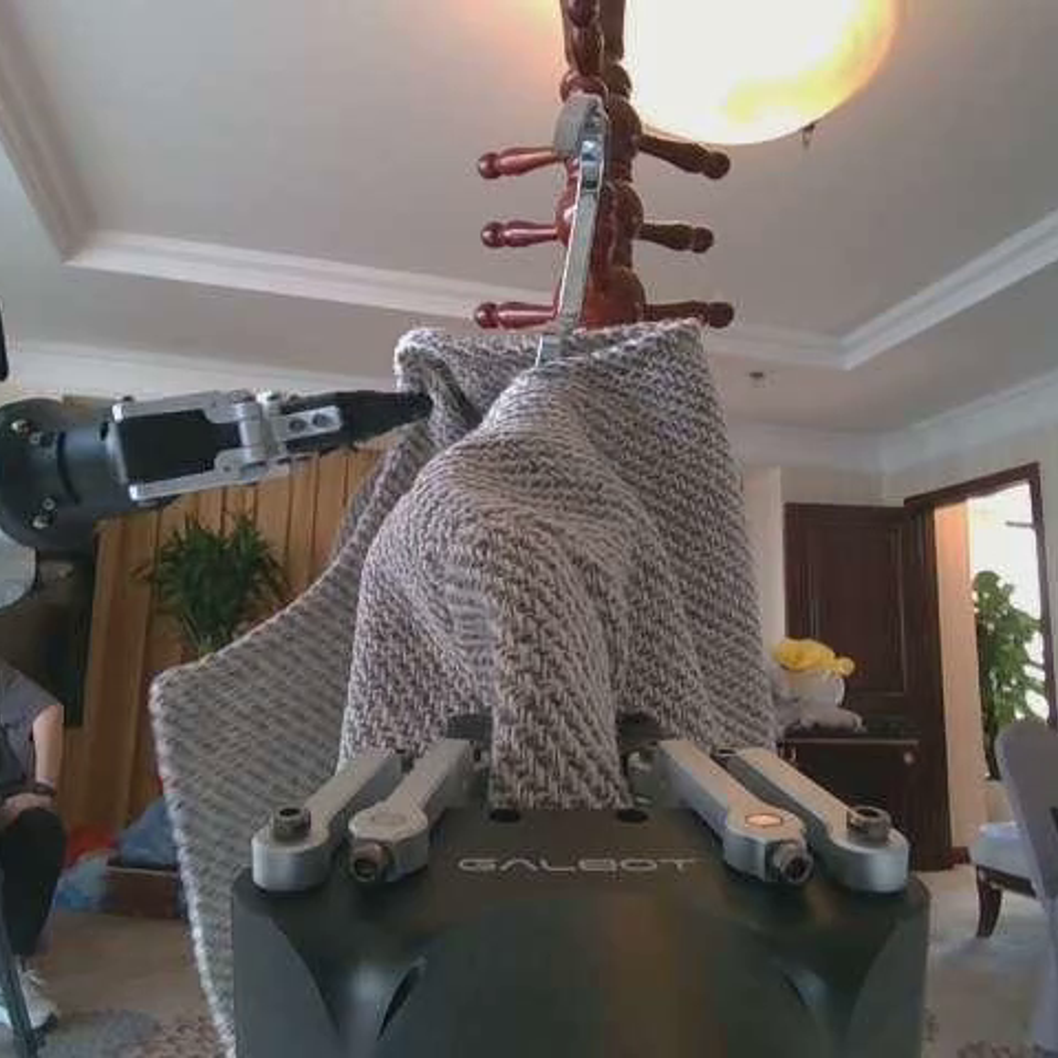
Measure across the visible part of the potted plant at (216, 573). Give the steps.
Real span ≈ 62.3 cm
Endpoints: (165, 614), (264, 536)
Span in the image = sqrt((264 - 165)^2 + (614 - 536)^2) = 126 px
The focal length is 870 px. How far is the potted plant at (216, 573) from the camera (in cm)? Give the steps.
Depth = focal length * real span / span in the image = 870 * 62.3 / 126 = 430.2 cm
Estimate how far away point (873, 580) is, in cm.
499.8
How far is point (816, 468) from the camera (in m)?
5.180
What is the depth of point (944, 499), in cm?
489.7
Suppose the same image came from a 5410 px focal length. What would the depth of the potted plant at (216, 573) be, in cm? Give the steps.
Depth = focal length * real span / span in the image = 5410 * 62.3 / 126 = 2674.9 cm
